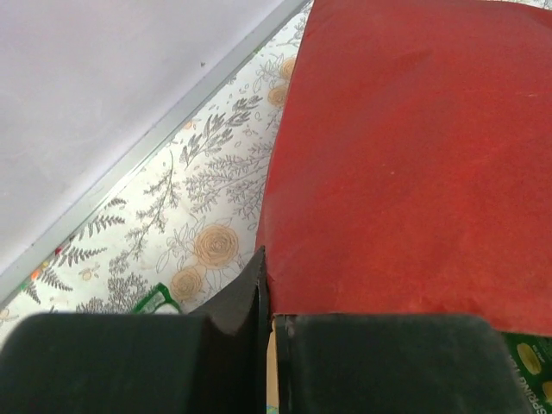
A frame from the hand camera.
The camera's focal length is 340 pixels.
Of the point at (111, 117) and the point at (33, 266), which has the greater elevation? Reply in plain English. The one that's higher is the point at (111, 117).
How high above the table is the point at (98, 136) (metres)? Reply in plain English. Relative to the table, the height of the point at (98, 136) is 0.030 meters.
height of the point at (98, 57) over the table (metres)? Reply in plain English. Measured up from the table, the point at (98, 57) is at 0.090 meters.
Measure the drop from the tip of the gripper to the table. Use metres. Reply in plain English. To bring its tips level with the table, the hand must descend 0.138 meters.
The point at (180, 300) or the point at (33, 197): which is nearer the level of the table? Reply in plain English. The one that's lower is the point at (180, 300).
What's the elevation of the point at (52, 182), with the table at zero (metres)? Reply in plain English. Measured up from the table, the point at (52, 182) is at 0.026 meters.
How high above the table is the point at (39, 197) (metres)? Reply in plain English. Relative to the table, the height of the point at (39, 197) is 0.025 meters.
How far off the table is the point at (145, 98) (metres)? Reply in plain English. The point at (145, 98) is 0.024 meters above the table.
